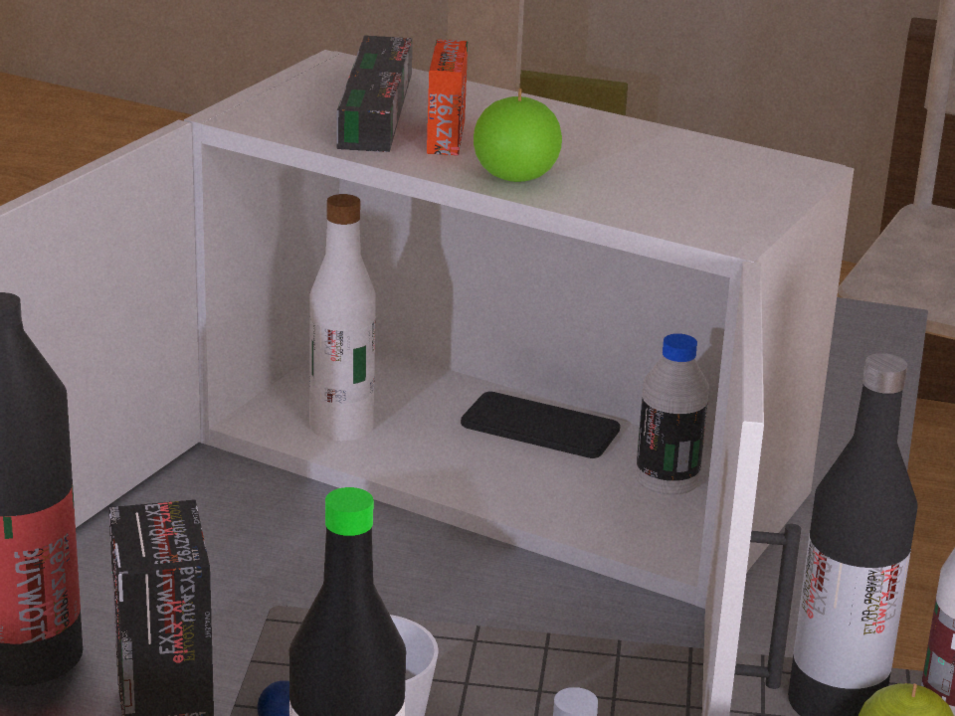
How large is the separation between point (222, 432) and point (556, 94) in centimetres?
217.6

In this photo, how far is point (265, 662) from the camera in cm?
161.5

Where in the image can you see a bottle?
[672, 420]

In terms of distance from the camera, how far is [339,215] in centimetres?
180.8

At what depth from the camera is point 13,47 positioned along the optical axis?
497.0 cm

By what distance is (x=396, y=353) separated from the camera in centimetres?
205.7

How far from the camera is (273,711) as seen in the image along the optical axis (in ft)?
4.967

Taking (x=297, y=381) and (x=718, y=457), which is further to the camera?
(x=297, y=381)

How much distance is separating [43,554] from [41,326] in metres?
0.217

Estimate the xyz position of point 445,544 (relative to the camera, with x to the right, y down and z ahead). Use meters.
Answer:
(-0.028, 0.164, 1.779)

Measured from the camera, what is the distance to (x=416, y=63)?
14.683ft

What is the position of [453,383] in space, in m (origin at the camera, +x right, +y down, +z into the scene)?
(-0.024, 0.025, 2.006)

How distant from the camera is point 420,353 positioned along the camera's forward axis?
2042 mm

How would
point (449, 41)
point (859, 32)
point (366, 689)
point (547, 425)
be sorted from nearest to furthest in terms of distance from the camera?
1. point (366, 689)
2. point (449, 41)
3. point (547, 425)
4. point (859, 32)

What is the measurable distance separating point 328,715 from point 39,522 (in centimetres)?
33.6

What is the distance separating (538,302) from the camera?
194.6cm

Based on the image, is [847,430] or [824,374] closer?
[824,374]

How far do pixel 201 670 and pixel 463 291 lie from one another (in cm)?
61.3
